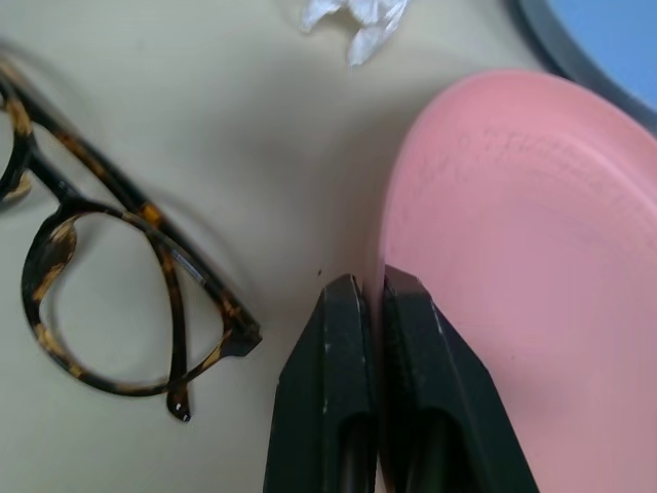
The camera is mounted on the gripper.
distance camera to point x=602, y=116: 16.6 cm.
point x=37, y=110-point x=359, y=348 closer to camera: Point x=359, y=348.
point x=136, y=434 z distance from camera: 10.9 cm.
point x=229, y=408 depth from viewpoint: 11.7 cm.
point x=238, y=184 depth estimate: 13.8 cm.
point x=60, y=93 observed depth: 12.9 cm.
